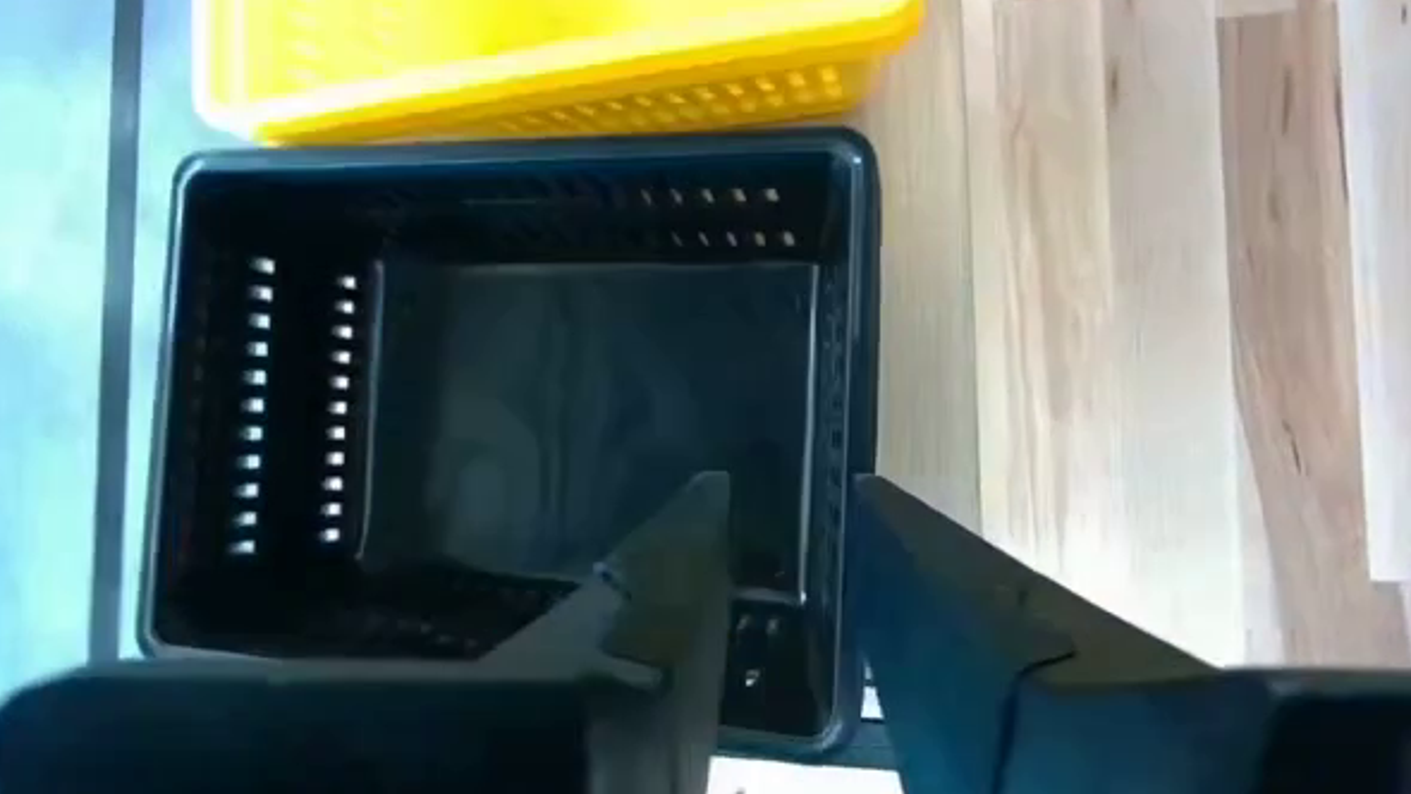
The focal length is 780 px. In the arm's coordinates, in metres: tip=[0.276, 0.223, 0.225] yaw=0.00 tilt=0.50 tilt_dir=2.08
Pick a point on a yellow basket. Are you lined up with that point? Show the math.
Yellow basket: at (374, 39)
Spot straight below the gripper: (900, 465)
Error right in the image ≈ -0.130 m
Error up in the image ≈ 0.122 m
Image right, in the arm's axes = (cos(yaw), sin(yaw)) = (cos(0.00), sin(0.00)) = (1.000, 0.000)
Image up, in the arm's axes = (-sin(yaw), cos(yaw)) = (0.000, 1.000)
Move = error right × image right + error up × image up = -0.130 × (1.000, 0.000) + 0.122 × (0.000, 1.000) = (-0.130, 0.122) m
Target = tip + move = (0.276, 0.223) + (-0.130, 0.122) = (0.146, 0.345) m
Distance to move = √((-0.130)² + 0.122²) = 0.178 m
Lined up (within 0.02 m)? 0.178 ≥ 0.02, so no
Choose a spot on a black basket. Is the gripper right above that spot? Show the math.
Black basket: at (505, 331)
Spot straight below the gripper: (900, 465)
Error right in the image ≈ -0.106 m
Error up in the image ≈ 0.043 m
Image right, in the arm's axes = (cos(yaw), sin(yaw)) = (cos(0.00), sin(0.00)) = (1.000, 0.000)
Image up, in the arm's axes = (-sin(yaw), cos(yaw)) = (0.000, 1.000)
Move = error right × image right + error up × image up = -0.106 × (1.000, 0.000) + 0.043 × (0.000, 1.000) = (-0.106, 0.043) m
Target = tip + move = (0.276, 0.223) + (-0.106, 0.043) = (0.170, 0.266) m
Distance to move = √((-0.106)² + 0.043²) = 0.114 m
Lined up (within 0.02 m)? 0.114 ≥ 0.02, so no
